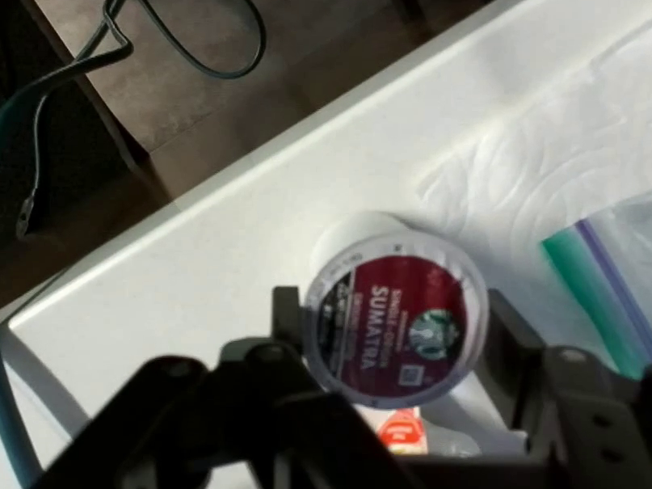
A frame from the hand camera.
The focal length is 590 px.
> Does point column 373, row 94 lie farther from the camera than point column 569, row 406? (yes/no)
Yes.
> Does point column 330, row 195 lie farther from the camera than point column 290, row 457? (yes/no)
Yes.
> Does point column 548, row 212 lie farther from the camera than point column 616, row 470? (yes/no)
Yes.
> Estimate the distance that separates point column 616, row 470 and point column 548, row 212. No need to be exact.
12cm.
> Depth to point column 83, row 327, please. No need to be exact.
20cm.
